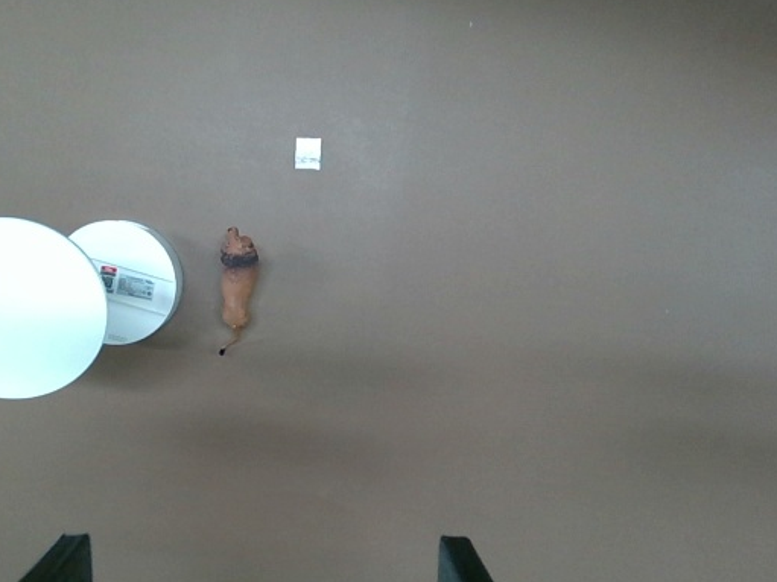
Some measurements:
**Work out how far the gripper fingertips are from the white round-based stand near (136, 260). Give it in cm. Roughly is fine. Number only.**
43

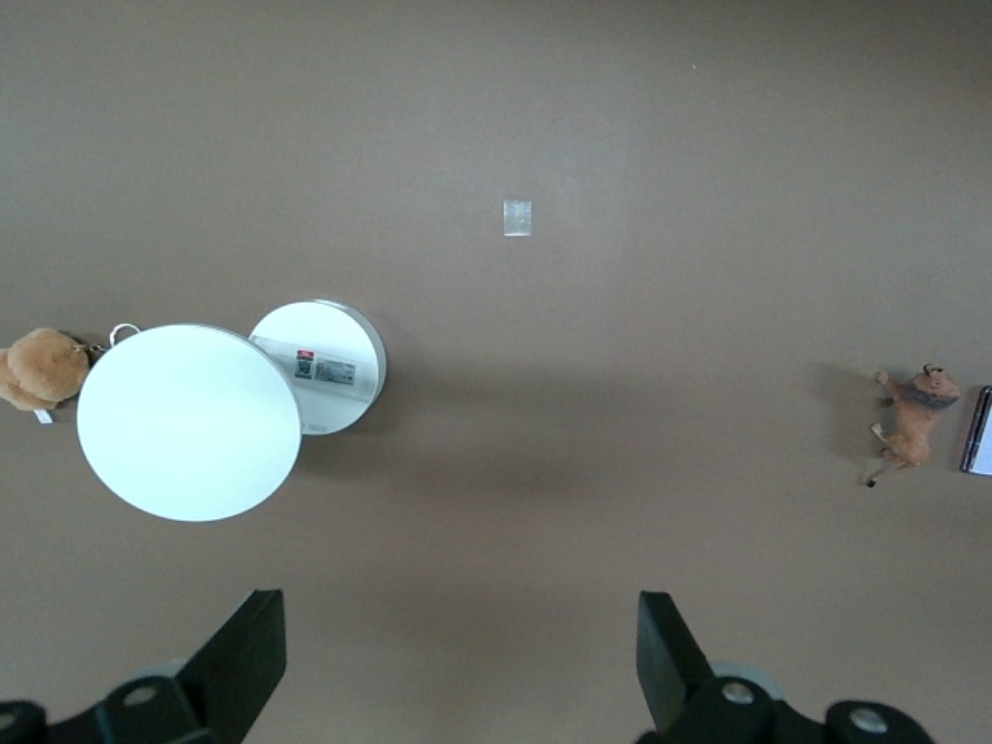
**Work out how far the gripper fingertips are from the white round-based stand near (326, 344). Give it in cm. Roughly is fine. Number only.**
39

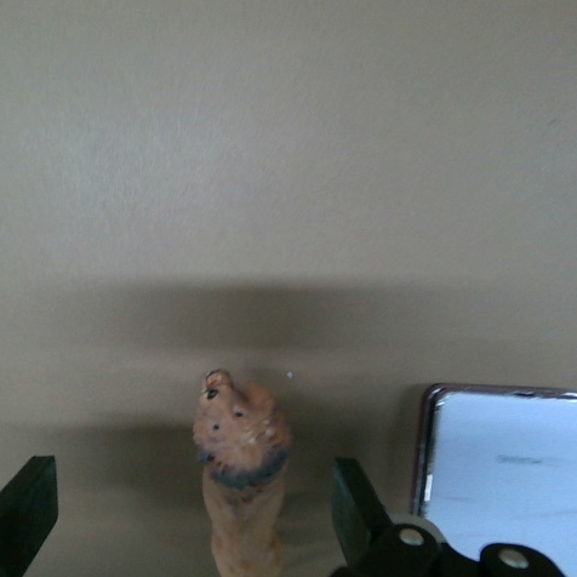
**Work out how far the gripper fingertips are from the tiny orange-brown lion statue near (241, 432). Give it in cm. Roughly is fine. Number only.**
3

